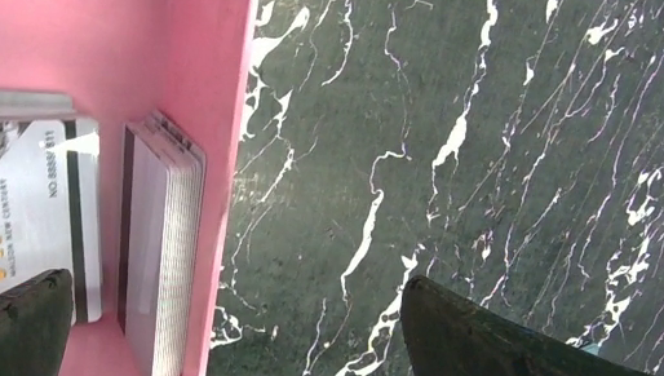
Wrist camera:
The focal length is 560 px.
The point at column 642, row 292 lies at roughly 46.5 cm from the camera.
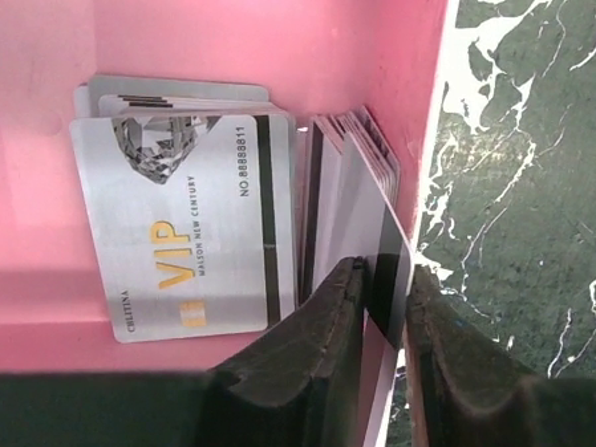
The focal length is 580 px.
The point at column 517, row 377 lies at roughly 7.4 cm from the camera.
